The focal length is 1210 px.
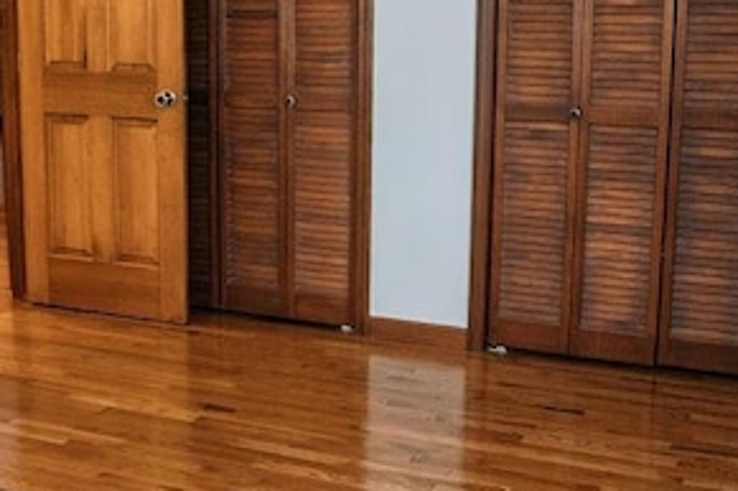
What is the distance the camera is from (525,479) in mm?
3487

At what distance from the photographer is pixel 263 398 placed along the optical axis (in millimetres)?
4068

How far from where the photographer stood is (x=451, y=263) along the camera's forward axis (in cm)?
459

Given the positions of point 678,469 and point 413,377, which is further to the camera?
point 413,377

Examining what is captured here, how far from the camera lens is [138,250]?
15.8ft

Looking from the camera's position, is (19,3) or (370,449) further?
(19,3)

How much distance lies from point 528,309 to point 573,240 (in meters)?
0.31

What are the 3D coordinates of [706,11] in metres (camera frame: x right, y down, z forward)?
(1.10, -0.77, 4.11)

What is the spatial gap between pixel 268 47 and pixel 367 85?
439 mm

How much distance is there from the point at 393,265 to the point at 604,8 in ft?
4.03

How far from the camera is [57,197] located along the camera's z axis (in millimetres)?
4890

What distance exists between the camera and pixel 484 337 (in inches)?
181

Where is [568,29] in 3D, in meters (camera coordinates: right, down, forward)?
(0.68, -0.75, 4.27)

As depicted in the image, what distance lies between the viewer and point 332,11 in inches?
179

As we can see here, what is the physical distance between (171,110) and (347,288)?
98 cm

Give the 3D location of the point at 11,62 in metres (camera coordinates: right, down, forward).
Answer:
(-1.50, -0.77, 4.92)

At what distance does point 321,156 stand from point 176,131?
573mm

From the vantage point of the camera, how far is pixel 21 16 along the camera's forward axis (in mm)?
4763

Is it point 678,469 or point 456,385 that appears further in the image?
point 456,385

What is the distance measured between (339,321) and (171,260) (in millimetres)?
706

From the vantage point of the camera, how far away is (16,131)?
4.99 m
